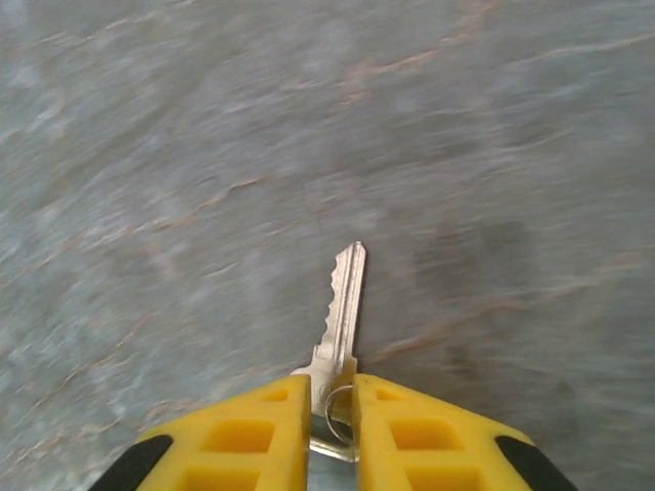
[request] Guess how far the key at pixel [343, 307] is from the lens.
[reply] The camera is 102 mm from the key at pixel [343, 307].
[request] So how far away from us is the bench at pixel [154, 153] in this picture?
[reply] About 125 mm.
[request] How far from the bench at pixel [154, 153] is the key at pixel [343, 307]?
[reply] Looks like 77 mm.
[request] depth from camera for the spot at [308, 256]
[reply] 106 mm, roughly.
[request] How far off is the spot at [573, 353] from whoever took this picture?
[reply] About 86 mm from the camera.
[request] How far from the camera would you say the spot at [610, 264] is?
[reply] That's 85 mm.
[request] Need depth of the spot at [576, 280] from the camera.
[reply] That's 86 mm.
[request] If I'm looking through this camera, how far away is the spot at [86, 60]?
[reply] 136 mm.
